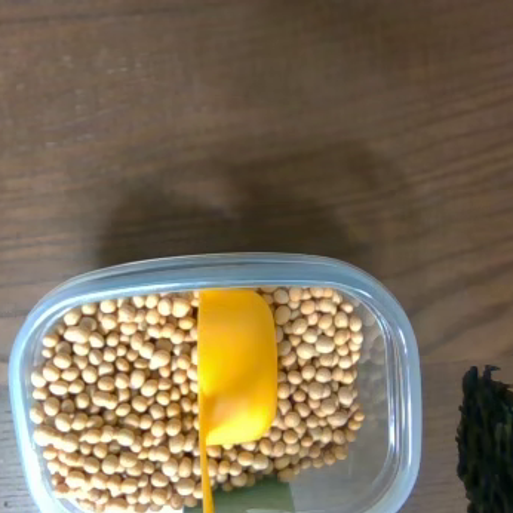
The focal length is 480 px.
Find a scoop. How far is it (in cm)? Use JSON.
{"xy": [237, 363], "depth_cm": 19.5}
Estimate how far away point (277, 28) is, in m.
0.24
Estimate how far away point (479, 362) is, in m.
0.26
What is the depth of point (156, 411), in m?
0.20
